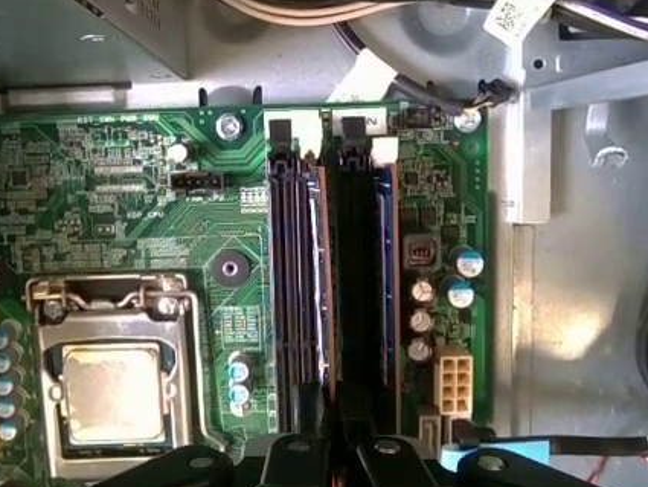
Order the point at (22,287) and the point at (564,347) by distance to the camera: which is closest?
The point at (22,287)
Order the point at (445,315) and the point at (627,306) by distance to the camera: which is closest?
The point at (445,315)
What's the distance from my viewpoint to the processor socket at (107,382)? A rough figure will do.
185 millimetres
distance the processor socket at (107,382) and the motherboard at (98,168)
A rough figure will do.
66 millimetres
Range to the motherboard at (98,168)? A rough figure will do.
179 millimetres
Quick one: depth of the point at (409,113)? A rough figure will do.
183 millimetres
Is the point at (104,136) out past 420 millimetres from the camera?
Nope
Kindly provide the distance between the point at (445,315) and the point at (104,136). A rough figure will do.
118 millimetres
